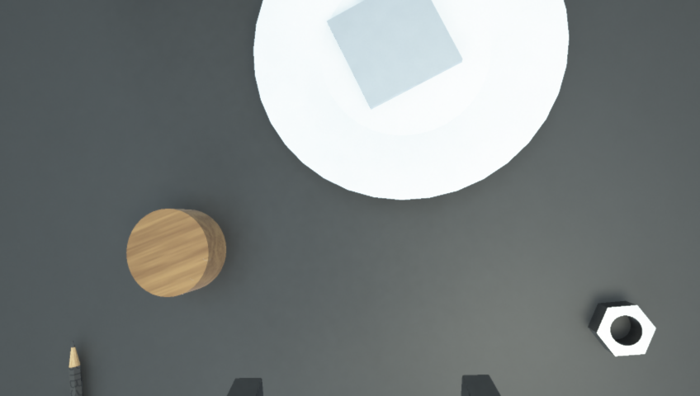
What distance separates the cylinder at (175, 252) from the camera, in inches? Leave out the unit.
10.5
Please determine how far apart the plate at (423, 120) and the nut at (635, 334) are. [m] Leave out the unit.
0.167
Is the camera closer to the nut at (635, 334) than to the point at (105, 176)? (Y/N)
Y
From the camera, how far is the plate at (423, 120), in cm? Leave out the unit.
27.1
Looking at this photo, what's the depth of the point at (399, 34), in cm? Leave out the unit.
27.0
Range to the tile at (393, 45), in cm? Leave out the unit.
27.0
